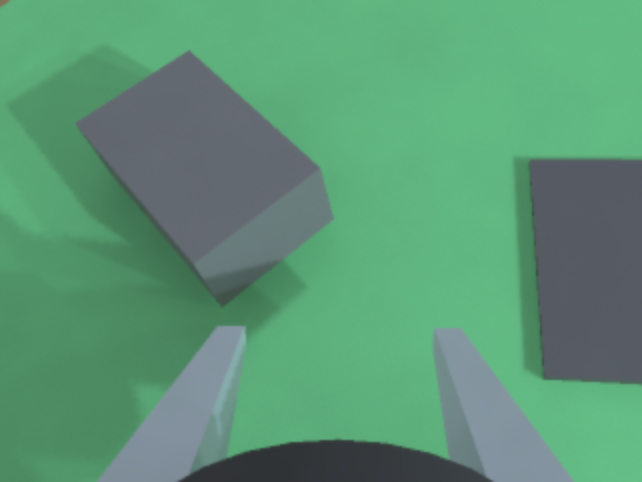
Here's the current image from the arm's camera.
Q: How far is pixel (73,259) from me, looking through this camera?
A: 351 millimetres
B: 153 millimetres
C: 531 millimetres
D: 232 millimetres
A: D
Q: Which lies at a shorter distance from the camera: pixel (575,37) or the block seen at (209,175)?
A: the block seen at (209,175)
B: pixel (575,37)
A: A
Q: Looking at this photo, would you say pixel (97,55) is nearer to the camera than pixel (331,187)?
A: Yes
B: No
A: B
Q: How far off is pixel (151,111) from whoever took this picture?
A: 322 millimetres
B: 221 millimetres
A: B
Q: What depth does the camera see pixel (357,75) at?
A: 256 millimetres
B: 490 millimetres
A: A
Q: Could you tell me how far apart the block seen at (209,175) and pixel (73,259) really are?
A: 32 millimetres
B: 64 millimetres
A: B
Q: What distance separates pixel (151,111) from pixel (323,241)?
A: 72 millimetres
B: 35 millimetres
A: A
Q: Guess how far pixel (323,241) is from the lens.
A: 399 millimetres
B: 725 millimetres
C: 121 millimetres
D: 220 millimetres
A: D
